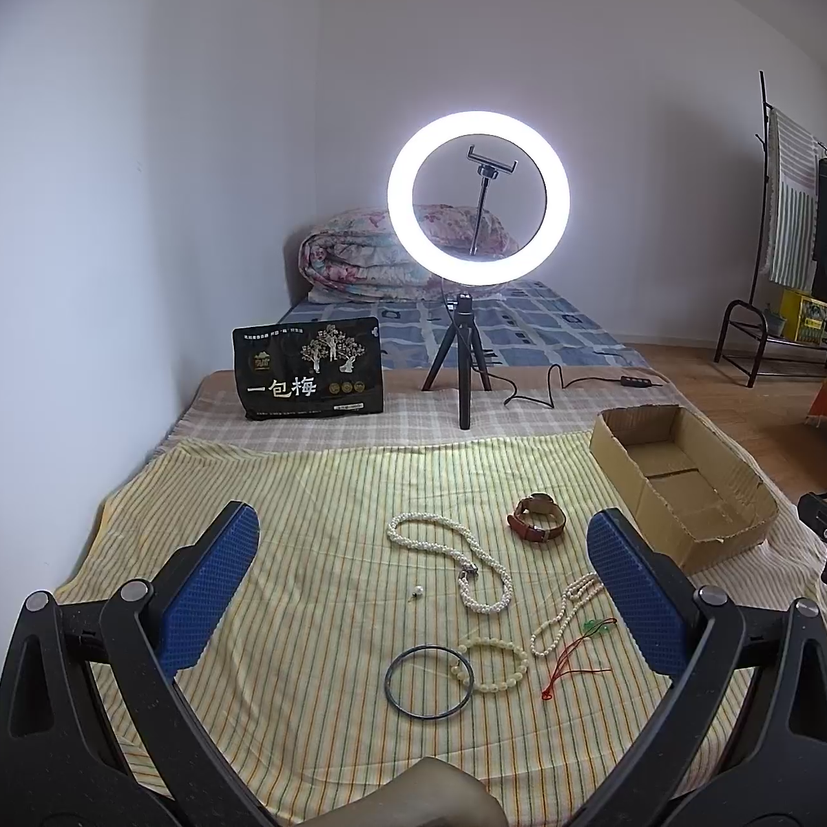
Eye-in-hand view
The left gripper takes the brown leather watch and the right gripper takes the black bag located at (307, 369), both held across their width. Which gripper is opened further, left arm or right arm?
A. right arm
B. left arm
A
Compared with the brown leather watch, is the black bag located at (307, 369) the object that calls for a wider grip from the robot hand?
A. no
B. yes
B
